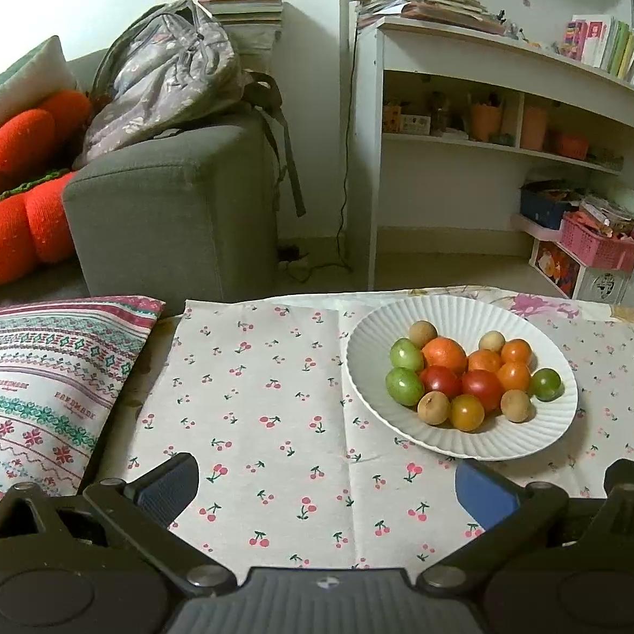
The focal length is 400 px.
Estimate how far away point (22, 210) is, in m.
0.397
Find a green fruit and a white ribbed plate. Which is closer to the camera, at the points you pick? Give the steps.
Green fruit: pixel (406, 388), depth ≈ 31.1 cm
White ribbed plate: pixel (463, 320), depth ≈ 40.4 cm
Compare the depths: 31.1 < 40.4
Closer: green fruit
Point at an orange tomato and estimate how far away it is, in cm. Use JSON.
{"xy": [514, 376], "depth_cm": 31.9}
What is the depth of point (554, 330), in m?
0.453
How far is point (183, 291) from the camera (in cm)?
45.0
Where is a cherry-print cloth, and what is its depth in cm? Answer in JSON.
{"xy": [307, 481], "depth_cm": 29.9}
